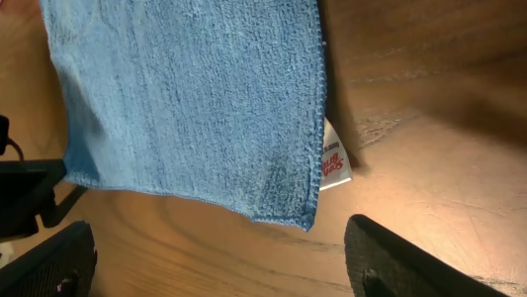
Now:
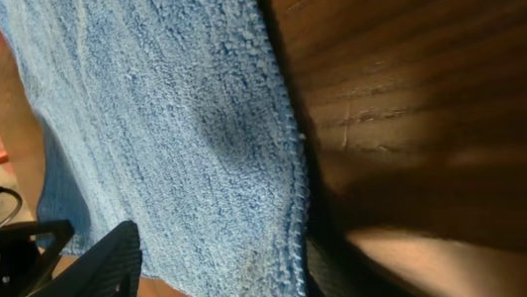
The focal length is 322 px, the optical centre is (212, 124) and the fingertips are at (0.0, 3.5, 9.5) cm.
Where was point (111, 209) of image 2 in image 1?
[129, 140]
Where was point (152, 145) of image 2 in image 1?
[200, 67]
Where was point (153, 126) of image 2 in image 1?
[204, 52]
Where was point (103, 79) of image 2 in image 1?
[160, 19]
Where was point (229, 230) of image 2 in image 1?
[257, 123]
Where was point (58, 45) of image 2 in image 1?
out of view
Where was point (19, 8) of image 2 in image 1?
out of view
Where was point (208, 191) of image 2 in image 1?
[245, 95]
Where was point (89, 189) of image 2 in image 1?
[105, 128]
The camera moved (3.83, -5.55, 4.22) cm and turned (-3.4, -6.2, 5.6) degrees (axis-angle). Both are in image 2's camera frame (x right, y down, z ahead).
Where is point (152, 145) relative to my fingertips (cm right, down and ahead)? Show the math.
In image 1: (200, 67)
Lens distortion: small
Corrected for the turn = (200, 67) rotated by (3.4, 6.2, -5.6) degrees = (228, 47)
Disparity in y = 47 − 145 = -98 px
Pixels from centre = 47 − 124 = -77 px
Depth = (focal length × move down − pixels from centre × move ahead) / disparity = (322 × (-5.55) − (-77) × 4.22) / (-98) = (-1787.1 − (-324.94)) / (-98) = -1462.16 / (-98) = 14.9 cm
Right of the camera = (x − centre x) × depth / focal length = (152 − 212) × 14.9 / 322 = -2.8 cm
Down from the camera = (y − centre y) × depth / focal length = (145 − 124) × 14.9 / 322 = 1.0 cm
From the fingertips = (right, down, depth) − fingertips = (-2.8, 1.0, 14.9) − (0.0, 3.5, 9.5) = (-2.8, -2.5, 5.4) cm
Between the fingers? no
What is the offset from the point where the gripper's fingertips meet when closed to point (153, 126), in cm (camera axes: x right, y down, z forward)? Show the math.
In image 1: (204, 52)
Lens distortion: small
Corrected for the turn = (204, 52) rotated by (3.4, 6.2, -5.6) degrees = (231, 31)
Disparity in y = 31 − 126 = -95 px
Pixels from centre = 31 − 124 = -93 px
Depth = (focal length × move down − pixels from centre × move ahead) / disparity = (322 × (-5.55) − (-93) × 4.22) / (-95) = (-1787.1 − (-392.46)) / (-95) = -1394.64 / (-95) = 14.7 cm
Right of the camera = (x − centre x) × depth / focal length = (153 − 212) × 14.7 / 322 = -2.7 cm
Down from the camera = (y − centre y) × depth / focal length = (126 − 124) × 14.7 / 322 = 0.1 cm
From the fingertips = (right, down, depth) − fingertips = (-2.7, 0.1, 14.7) − (0.0, 3.5, 9.5) = (-2.7, -3.4, 5.2) cm
Between the fingers? no
